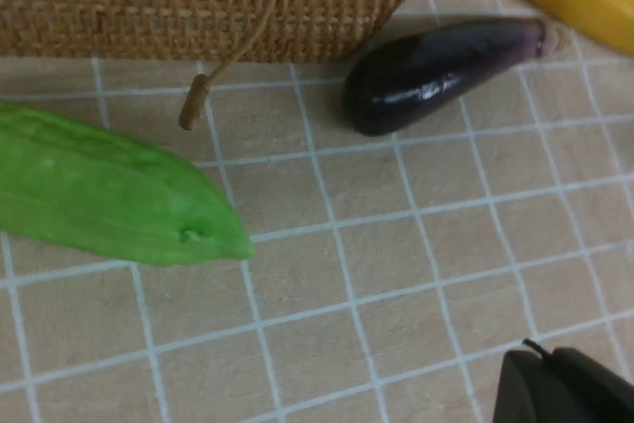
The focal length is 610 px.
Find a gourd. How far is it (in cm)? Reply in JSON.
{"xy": [76, 187], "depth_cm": 22.7}
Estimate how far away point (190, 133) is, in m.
0.296
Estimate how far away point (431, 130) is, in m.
0.344
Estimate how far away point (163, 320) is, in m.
0.267
